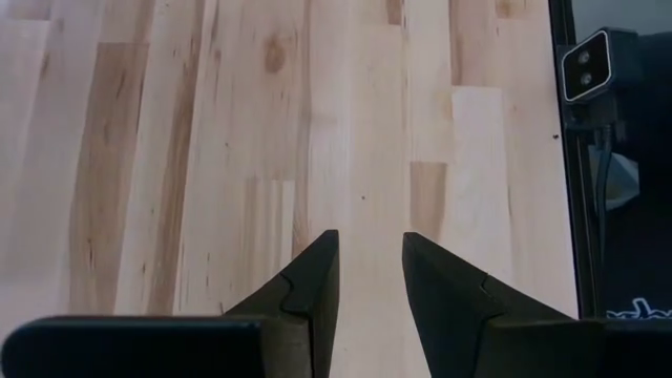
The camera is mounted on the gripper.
Query: What distance is the point at x=505, y=78 from the camera at?
Result: 30.0 centimetres.
Query: What distance is the point at x=490, y=223 from the camera at?
Result: 27.7 centimetres.
Query: What distance is the point at x=601, y=236 from the camera at?
Result: 27.6 centimetres.
Query: What distance is the point at x=565, y=179 from the camera at?
Result: 28.5 centimetres.
Query: What distance is the point at x=357, y=250 from the camera at?
Result: 27.0 centimetres.
Query: What distance is the point at x=597, y=19 from the camera at?
Result: 31.4 centimetres.
Query: What's the distance to the point at x=184, y=184 from the camera position?
Result: 27.5 centimetres.
Query: How far off is the point at x=490, y=223 from the point at x=184, y=184?
Result: 25.1 centimetres.
